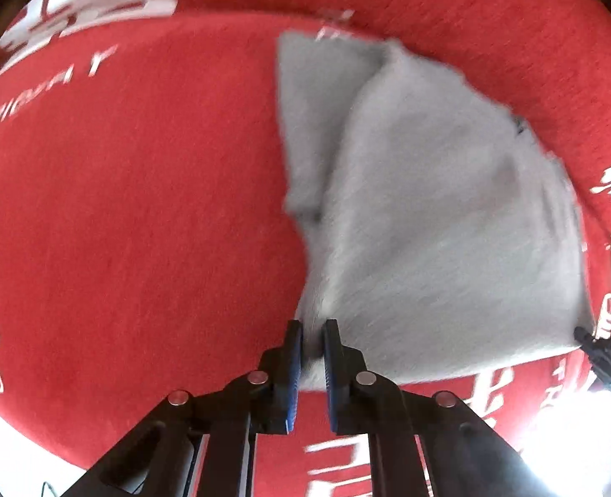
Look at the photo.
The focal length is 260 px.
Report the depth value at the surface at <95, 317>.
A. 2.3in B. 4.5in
B
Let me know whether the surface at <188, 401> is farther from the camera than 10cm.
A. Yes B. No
B
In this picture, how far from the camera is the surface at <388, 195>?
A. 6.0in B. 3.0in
A
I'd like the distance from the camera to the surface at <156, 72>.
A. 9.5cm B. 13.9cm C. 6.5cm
B
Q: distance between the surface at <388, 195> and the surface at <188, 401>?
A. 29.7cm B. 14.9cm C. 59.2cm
B
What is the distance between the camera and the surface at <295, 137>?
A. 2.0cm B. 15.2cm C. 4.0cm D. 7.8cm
B
